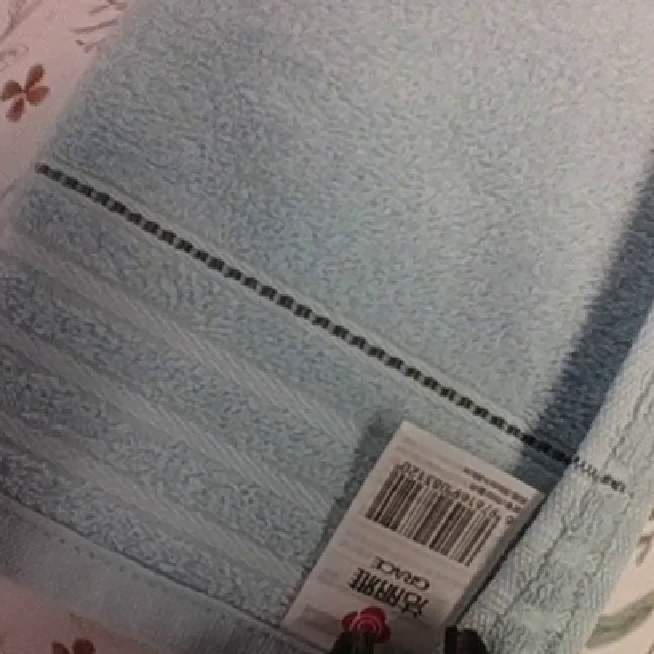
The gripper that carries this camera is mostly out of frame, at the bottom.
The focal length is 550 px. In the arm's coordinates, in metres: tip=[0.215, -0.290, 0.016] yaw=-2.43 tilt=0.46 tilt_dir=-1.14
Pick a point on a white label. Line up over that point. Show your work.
White label: pixel (424, 523)
Going straight down, the gripper lands at: (404, 634)
Error right in the picture ≈ 0.004 m
Error up in the picture ≈ 0.023 m
Picture right, in the arm's axes = (cos(yaw), sin(yaw)) = (cos(-2.43), sin(-2.43)) = (-0.757, -0.653)
Picture up, in the arm's axes = (-sin(yaw), cos(yaw)) = (0.653, -0.757)
Move = error right · picture right + error up · picture up = 0.004 · (-0.757, -0.653) + 0.023 · (0.653, -0.757) = (0.012, -0.020) m
Target = tip + move = (0.215, -0.290) + (0.012, -0.020) = (0.227, -0.310) m
Length of the move = √(0.012² + (-0.020)²) = 0.023 m
Lined up already (within 0.02 m)? 0.023 ≥ 0.02, so no
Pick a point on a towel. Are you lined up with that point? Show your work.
Towel: pixel (311, 224)
Going straight down, the gripper lands at: (404, 634)
Error right in the picture ≈ -0.017 m
Error up in the picture ≈ 0.080 m
Picture right, in the arm's axes = (cos(yaw), sin(yaw)) = (cos(-2.43), sin(-2.43)) = (-0.757, -0.653)
Picture up, in the arm's axes = (-sin(yaw), cos(yaw)) = (0.653, -0.757)
Move = error right · picture right + error up · picture up = -0.017 · (-0.757, -0.653) + 0.080 · (0.653, -0.757) = (0.065, -0.049) m
Target = tip + move = (0.215, -0.290) + (0.065, -0.049) = (0.280, -0.339) m
Length of the move = √(0.065² + (-0.049)²) = 0.081 m
Lined up (within 0.02 m)? 0.081 ≥ 0.02, so no
